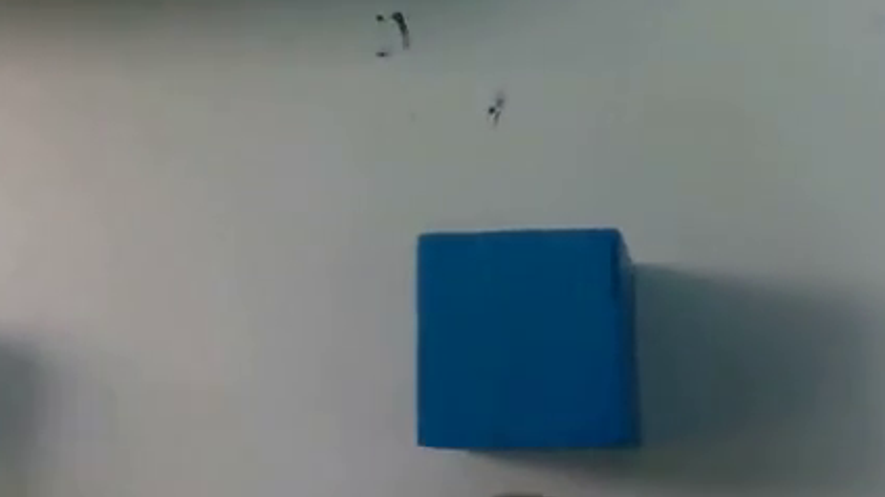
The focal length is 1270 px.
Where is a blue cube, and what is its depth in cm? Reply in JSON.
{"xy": [523, 307], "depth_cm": 29.9}
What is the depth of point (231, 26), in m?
0.377
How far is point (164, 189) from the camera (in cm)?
36.7
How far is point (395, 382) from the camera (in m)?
0.349
